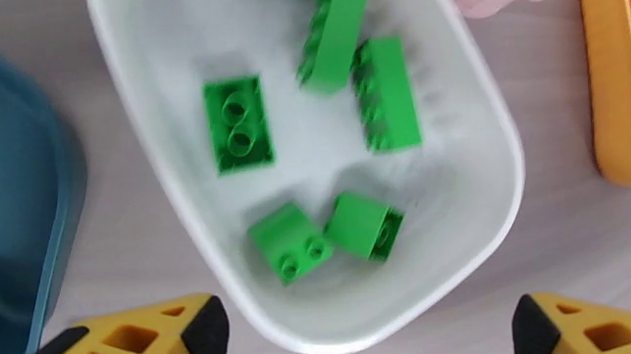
If the image centre were the origin and the x-axis pointed left, would the dark teal plastic tub at (19, 164)'s x value be positive or negative?
A: negative
B: positive
Answer: B
What sign is the white container at (179, 24)'s horizontal offset from centre if rightward counts as positive, positive or negative?
A: positive
B: negative
Answer: B
